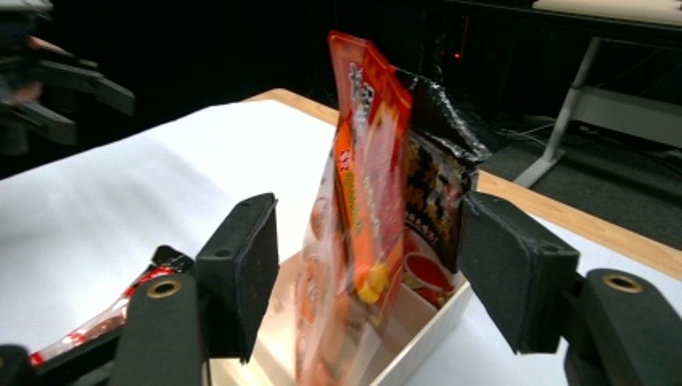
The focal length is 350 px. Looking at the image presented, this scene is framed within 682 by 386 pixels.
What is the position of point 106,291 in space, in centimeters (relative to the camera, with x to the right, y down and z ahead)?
(-24.1, 10.1, 35.9)

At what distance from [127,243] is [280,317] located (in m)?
0.221

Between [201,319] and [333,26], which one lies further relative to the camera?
[333,26]

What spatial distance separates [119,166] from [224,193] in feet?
0.629

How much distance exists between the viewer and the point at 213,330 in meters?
0.070

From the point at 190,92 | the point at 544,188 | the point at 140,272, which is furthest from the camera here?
the point at 544,188

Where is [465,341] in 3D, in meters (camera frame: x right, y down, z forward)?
(0.112, 0.131, 0.309)

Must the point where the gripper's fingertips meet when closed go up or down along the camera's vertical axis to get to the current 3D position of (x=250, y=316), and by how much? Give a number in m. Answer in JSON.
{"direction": "down", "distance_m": 0.018}

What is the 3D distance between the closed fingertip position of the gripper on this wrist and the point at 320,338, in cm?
11.6

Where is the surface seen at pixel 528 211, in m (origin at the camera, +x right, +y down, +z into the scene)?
(0.249, 0.023, 0.459)

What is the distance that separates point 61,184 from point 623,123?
181.6 cm

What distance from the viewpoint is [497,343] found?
0.307 m

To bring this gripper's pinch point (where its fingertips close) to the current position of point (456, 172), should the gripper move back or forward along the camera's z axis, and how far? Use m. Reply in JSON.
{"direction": "forward", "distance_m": 0.081}

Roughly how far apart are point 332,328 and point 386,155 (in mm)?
97

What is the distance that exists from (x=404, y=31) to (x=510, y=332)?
5.576 feet

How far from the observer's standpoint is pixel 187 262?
36.4 cm

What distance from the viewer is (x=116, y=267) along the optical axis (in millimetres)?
383

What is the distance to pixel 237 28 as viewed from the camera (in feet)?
4.609

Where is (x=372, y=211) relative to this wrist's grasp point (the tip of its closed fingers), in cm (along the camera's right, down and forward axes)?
(0.6, 0.0, 4.5)

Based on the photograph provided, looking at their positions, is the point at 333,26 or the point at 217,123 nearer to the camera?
the point at 217,123

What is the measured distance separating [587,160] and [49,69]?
6.643ft

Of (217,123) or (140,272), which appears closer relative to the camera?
(140,272)

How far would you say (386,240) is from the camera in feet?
0.445

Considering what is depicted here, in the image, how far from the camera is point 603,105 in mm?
1419

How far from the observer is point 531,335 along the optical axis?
0.233ft

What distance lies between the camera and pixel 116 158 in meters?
0.554

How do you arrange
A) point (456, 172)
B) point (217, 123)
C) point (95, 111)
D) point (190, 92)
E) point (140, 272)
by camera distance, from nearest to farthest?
1. point (456, 172)
2. point (140, 272)
3. point (217, 123)
4. point (95, 111)
5. point (190, 92)
